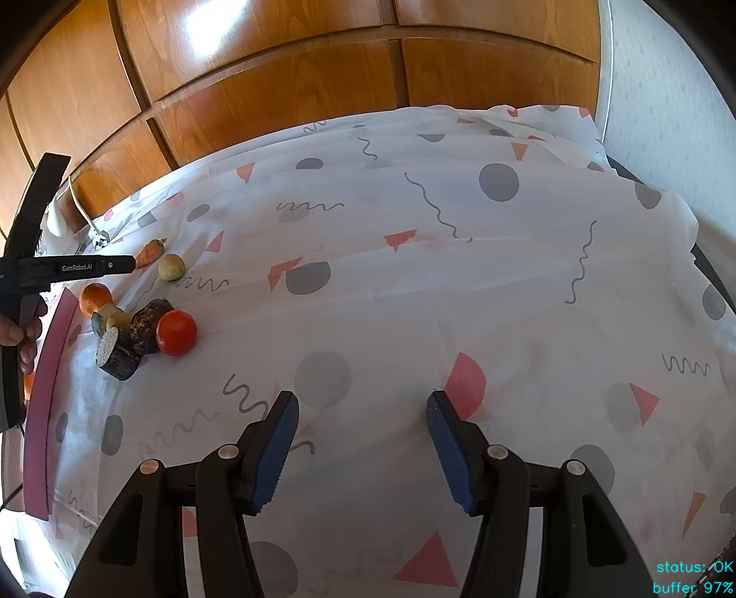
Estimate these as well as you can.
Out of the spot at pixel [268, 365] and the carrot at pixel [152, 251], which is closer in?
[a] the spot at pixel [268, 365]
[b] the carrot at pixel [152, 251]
a
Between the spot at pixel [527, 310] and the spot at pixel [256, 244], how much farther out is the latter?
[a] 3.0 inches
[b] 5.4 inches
a
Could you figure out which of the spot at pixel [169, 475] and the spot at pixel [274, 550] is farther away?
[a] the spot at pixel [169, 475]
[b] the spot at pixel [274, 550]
b
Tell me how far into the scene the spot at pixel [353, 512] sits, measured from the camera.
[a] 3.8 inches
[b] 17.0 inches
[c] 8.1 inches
a
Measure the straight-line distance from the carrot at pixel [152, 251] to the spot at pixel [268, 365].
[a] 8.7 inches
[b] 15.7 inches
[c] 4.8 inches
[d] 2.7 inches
a
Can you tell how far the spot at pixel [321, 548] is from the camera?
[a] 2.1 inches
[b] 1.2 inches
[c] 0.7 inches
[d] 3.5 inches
d
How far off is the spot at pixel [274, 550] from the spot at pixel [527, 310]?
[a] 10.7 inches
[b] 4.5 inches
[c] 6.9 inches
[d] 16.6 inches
c
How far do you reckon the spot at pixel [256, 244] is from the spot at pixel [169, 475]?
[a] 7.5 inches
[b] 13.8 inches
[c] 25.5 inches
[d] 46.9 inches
a
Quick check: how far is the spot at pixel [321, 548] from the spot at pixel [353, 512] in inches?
0.9 inches
